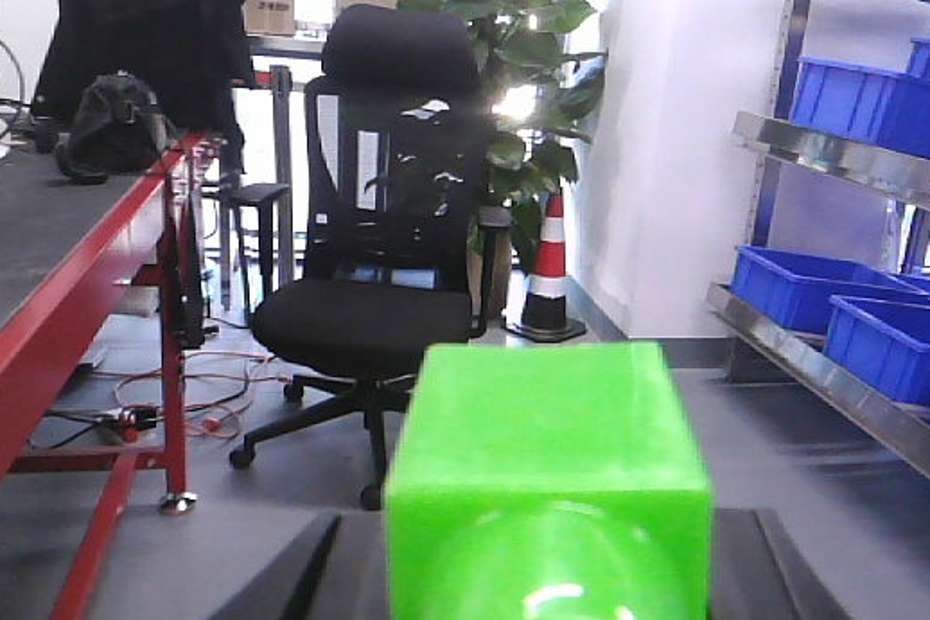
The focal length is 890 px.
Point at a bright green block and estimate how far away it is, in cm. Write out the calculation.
Location: (548, 446)
Edges: (389, 568), (708, 564)
Size in pixels = sqrt((708 - 389)^2 + (568 - 564)^2) = 319 px
Actual size ≈ 3.2 cm
Depth = focal length * actual size / size in pixels = 890 * 3.2 / 319 = 8.9 cm
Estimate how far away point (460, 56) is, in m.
2.215
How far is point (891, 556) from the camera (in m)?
2.079
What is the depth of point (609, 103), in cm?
299.4
